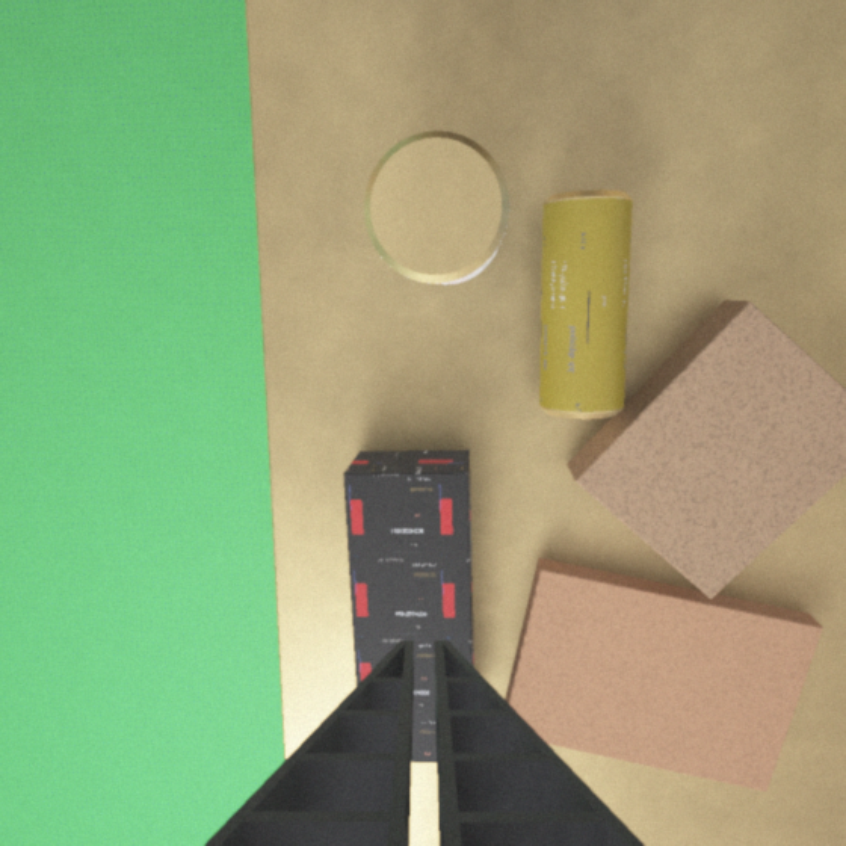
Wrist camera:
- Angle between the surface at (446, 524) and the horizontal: 0°
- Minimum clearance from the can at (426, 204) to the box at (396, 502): 4.5 inches
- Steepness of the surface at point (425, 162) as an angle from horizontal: 0°
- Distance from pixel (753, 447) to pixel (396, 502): 8.8 inches
